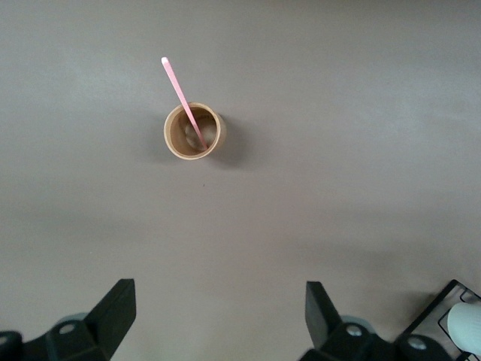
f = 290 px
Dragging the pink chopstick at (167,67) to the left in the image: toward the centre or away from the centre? Away from the centre.
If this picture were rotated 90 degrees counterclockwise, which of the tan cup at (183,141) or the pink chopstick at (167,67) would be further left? The pink chopstick.
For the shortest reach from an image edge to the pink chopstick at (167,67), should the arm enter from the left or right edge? Left.
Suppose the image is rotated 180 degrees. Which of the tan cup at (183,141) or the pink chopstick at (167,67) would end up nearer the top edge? The tan cup.
